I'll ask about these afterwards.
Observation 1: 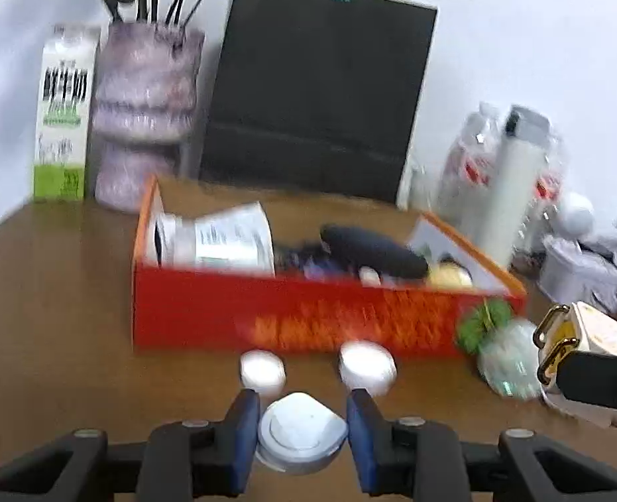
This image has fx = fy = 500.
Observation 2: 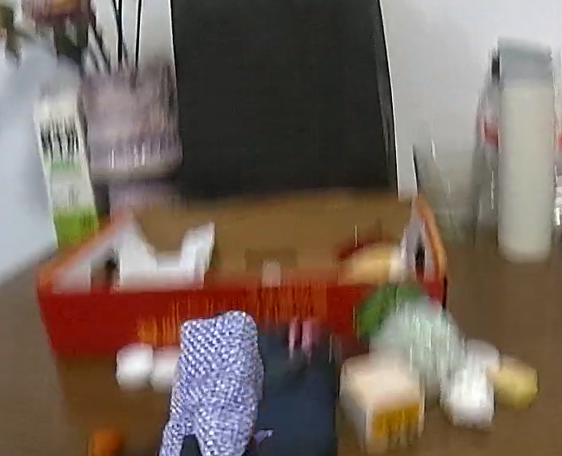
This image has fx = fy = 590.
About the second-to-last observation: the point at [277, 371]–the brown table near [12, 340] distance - 0.199 m
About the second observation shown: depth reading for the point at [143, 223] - 0.670 m
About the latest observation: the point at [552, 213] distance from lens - 0.603 m
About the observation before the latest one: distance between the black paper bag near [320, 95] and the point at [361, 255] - 0.236 m
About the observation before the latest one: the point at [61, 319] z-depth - 0.353 m
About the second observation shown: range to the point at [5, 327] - 0.551 m
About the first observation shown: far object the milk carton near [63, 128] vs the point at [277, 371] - the milk carton near [63, 128]
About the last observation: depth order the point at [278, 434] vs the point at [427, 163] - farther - the point at [427, 163]
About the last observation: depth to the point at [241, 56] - 0.677 m
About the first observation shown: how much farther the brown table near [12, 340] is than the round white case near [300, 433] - 0.182 m
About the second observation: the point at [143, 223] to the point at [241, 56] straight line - 0.229 m
